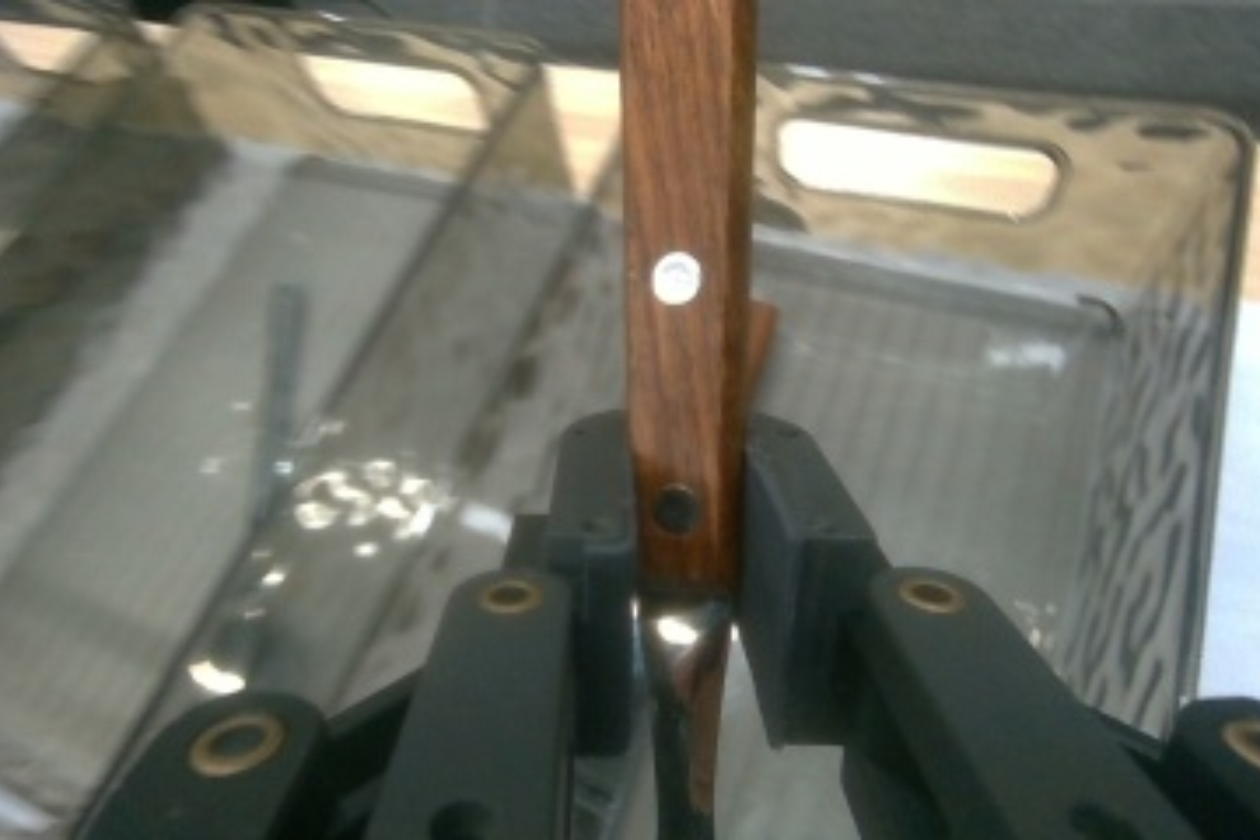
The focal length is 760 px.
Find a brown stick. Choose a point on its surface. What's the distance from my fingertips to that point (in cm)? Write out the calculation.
Where the fingertips would meet: pixel (671, 465), depth ≈ 11.2 cm
Brown stick: pixel (687, 36), depth ≈ 8.2 cm
Ahead = object depth - fingertip depth = 8.2 - 11.2 = -3.0 cm
Right of the fingertips ≈ -0.1 cm
Down from the fingertips ≈ -4.8 cm
Straight-line distance = √(ahead² + right² + down²) = √((-3.0)² + (-0.1)² + (-4.8)²) = 5.7 cm
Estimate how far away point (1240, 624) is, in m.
0.203
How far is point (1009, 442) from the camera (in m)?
0.238
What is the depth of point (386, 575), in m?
0.237
